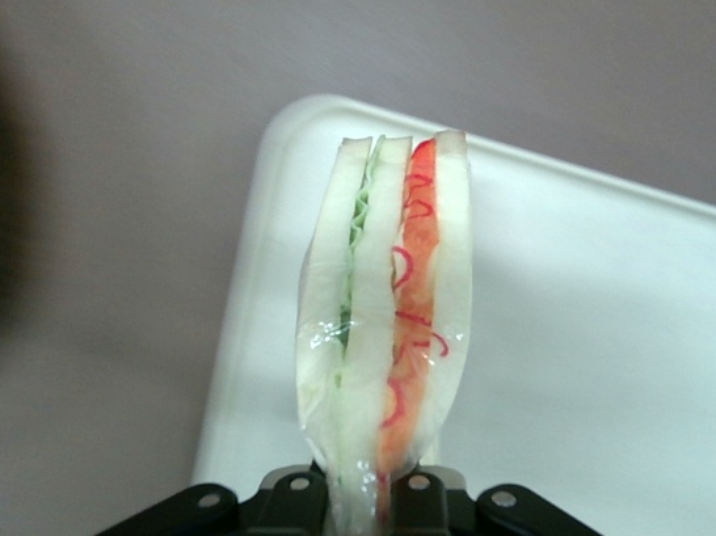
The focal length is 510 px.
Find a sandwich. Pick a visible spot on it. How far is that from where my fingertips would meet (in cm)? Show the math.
Where the fingertips would meet: pixel (375, 443), depth ~ 16.3 cm
Sandwich: pixel (384, 340), depth ~ 13.5 cm
Forward = object depth - fingertip depth = 13.5 - 16.3 = -2.8 cm
Right of the fingertips ~ 0.5 cm
Down from the fingertips ~ -3.7 cm
Total distance = sqrt(forward**2 + right**2 + down**2) = sqrt((-2.8)**2 + 0.5**2 + (-3.7)**2) = 4.7 cm
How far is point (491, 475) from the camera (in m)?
0.290
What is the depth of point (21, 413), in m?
0.288
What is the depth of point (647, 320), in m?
0.271
